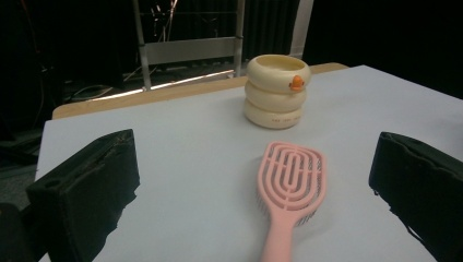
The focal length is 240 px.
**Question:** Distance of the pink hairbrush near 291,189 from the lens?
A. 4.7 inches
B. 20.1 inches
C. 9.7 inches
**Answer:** C

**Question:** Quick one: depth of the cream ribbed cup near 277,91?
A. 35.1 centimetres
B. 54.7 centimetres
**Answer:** A

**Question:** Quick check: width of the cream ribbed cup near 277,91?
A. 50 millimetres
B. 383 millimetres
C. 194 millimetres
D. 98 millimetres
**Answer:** D

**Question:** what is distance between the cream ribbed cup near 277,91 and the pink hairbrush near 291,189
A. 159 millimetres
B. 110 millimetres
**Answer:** A

